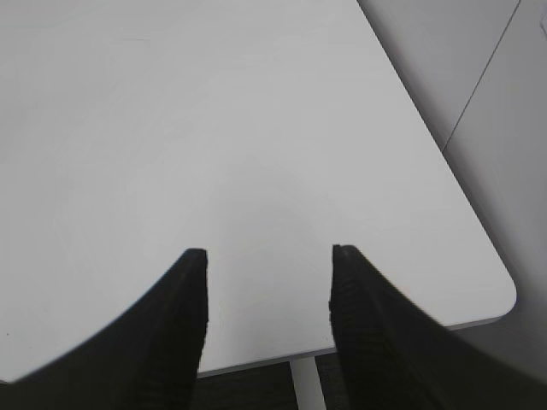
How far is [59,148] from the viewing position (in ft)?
1.463

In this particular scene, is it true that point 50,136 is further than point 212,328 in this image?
Yes

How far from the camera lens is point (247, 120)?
1.587ft

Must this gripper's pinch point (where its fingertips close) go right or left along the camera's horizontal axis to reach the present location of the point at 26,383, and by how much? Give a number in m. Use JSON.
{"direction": "left", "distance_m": 0.035}

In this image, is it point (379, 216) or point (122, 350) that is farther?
point (379, 216)

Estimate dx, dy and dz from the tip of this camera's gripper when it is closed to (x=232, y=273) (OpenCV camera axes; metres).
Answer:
(-0.037, 0.049, 0.247)

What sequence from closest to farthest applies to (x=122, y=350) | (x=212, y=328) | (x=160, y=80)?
1. (x=122, y=350)
2. (x=212, y=328)
3. (x=160, y=80)

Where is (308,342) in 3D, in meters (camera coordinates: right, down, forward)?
(0.027, 0.122, 0.336)

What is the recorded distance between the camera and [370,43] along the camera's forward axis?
1.916ft

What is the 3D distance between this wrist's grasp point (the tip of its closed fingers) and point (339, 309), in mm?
22

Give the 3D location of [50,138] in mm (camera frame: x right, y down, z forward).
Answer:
(-240, -54, 452)

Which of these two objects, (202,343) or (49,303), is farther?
(49,303)

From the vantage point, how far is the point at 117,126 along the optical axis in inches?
18.43

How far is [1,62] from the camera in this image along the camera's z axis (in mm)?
523

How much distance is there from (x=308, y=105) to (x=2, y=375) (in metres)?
0.390

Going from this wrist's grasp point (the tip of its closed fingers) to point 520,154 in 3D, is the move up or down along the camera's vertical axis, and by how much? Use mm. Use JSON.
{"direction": "up", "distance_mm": 58}

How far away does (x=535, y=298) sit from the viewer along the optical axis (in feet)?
1.261

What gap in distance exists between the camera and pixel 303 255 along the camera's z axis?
38.2cm

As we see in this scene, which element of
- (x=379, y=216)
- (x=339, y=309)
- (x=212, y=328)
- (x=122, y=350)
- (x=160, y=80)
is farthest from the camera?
(x=160, y=80)

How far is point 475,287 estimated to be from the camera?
371 millimetres

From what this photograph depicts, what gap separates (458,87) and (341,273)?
0.420 meters

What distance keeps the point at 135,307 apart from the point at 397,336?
0.051 m

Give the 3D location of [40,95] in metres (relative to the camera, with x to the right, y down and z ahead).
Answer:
(-0.273, -0.110, 0.492)

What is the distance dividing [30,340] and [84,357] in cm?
31.8

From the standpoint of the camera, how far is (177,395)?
84 millimetres

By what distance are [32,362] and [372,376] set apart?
325 millimetres

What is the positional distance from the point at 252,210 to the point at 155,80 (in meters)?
0.226
